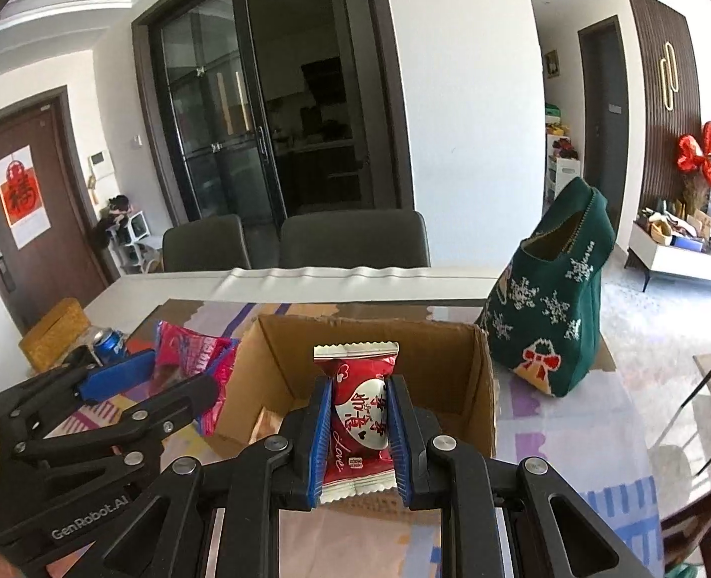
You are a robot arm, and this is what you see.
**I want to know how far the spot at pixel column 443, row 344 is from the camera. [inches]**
Approximately 11 inches

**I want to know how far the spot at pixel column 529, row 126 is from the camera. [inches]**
Approximately 39 inches

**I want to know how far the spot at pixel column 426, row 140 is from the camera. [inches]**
Approximately 46 inches

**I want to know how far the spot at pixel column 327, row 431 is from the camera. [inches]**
Approximately 4 inches

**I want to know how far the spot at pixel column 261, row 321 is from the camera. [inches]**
Approximately 13 inches

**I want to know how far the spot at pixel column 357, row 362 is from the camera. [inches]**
Approximately 5 inches

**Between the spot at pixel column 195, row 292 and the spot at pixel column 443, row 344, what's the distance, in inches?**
Approximately 27 inches

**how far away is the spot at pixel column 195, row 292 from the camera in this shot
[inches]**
Approximately 29 inches

